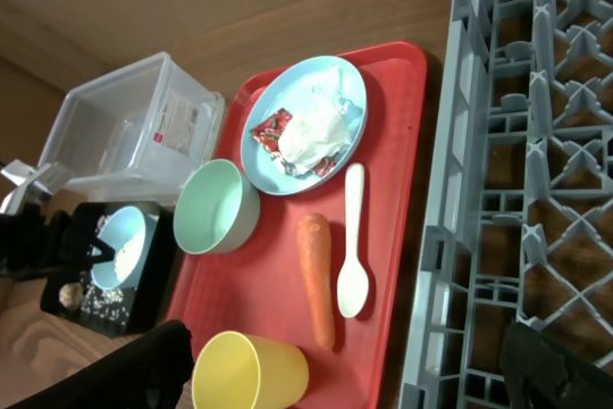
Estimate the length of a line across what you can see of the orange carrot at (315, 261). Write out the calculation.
Real span ≈ 12.7 cm
Endpoints: (311, 214), (325, 348)
Span in pixels = √((325 − 311)² + (348 − 214)²) = 135 px
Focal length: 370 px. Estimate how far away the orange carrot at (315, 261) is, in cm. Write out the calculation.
Depth = focal length × real span / span in pixels = 370 × 12.7 / 135 = 34.8 cm
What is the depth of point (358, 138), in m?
0.39
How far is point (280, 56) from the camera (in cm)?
53.7
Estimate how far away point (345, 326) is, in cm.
34.6
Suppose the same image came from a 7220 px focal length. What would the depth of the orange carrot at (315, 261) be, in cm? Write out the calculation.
Depth = focal length × real span / span in pixels = 7220 × 12.7 / 135 = 679.2 cm
